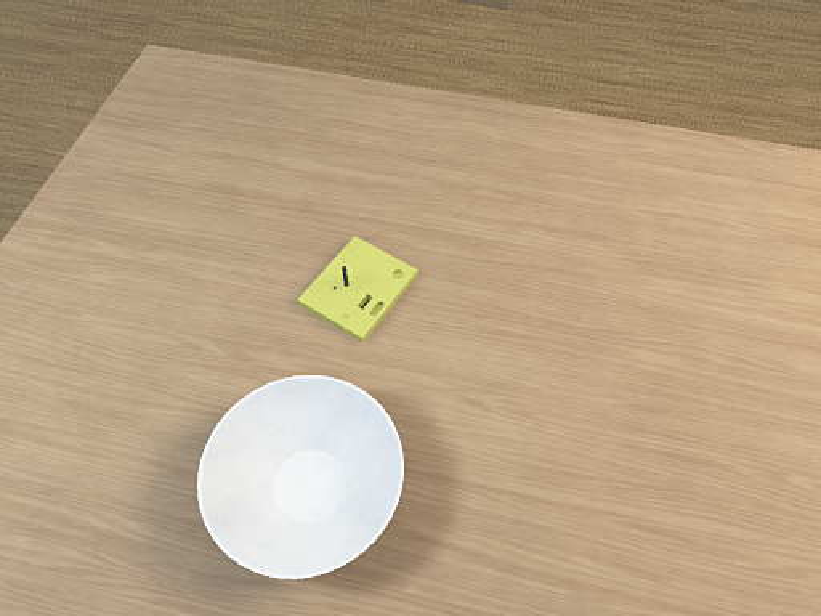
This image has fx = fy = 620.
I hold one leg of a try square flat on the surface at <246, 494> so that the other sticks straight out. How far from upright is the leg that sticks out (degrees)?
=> about 44 degrees
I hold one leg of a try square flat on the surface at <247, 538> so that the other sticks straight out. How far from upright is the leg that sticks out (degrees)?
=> about 46 degrees
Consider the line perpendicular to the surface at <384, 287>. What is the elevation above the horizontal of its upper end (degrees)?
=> about 90 degrees
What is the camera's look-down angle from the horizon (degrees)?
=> about 58 degrees
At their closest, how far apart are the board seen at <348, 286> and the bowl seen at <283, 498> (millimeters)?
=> about 105 mm
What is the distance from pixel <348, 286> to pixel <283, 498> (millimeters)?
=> about 294 mm
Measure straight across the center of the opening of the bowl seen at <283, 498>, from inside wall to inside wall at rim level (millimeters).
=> about 213 mm
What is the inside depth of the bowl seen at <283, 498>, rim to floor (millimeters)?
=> about 65 mm
